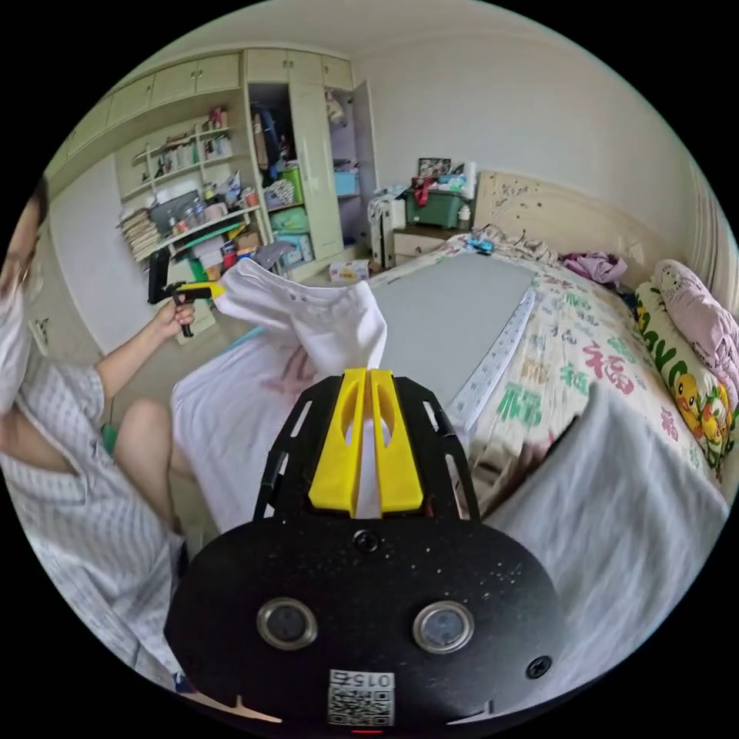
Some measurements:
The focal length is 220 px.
How far does the spot at pixel <322, 459> lie from the point of view of this shot, in millimetres? Answer: 71 mm
How far does the spot at pixel <528, 247> lie from the point of view of this shot, in millimetres? Answer: 1207 mm
How far does the spot at pixel <446, 337> lie from the point of view of this shot, in millimetres? Answer: 562 mm
How far does the spot at pixel <302, 530> lie from the point of view of this shot, in millimetres? Answer: 46 mm
How far does the spot at pixel <435, 317> lie from the point of view of this shot, in millimetres? Answer: 638 mm
How far does the spot at pixel <404, 222> lie from the point of view of this shot, in millimetres? Answer: 1867 mm
How far off is the spot at pixel <351, 196> from whoever took this picture, in millimetres? Answer: 2318 mm
